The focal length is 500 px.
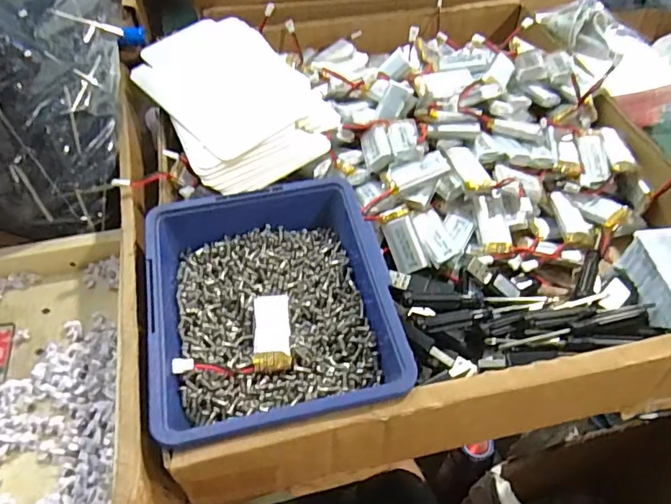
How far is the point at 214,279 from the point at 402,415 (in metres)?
0.134

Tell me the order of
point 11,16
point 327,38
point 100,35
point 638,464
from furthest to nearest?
1. point 638,464
2. point 327,38
3. point 100,35
4. point 11,16

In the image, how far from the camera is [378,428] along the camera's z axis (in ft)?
0.763

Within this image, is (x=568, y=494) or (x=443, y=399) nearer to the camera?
(x=443, y=399)

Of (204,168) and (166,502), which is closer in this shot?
(166,502)

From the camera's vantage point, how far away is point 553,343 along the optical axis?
0.282 meters

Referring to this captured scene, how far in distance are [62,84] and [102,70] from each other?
0.031 meters

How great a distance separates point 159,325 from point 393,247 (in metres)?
0.150

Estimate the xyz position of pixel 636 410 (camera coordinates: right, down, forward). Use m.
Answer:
(0.170, 0.090, 0.285)

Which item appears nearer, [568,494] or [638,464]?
[638,464]

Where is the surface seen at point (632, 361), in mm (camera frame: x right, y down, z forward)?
(145, 54, 246)

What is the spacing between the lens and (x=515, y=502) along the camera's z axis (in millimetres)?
601

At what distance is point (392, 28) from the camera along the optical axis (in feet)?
1.539

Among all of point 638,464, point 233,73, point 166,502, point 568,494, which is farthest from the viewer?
point 568,494

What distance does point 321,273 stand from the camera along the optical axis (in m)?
0.294

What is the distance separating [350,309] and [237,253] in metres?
0.078

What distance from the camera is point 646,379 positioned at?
0.263 metres

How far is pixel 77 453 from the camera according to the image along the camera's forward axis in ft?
0.839

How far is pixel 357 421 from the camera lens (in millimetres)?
228

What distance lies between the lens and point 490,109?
0.364m

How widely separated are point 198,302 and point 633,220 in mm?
307

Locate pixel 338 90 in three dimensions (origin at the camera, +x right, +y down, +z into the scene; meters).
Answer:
(0.003, -0.126, 0.393)

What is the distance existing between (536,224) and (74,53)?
322 mm
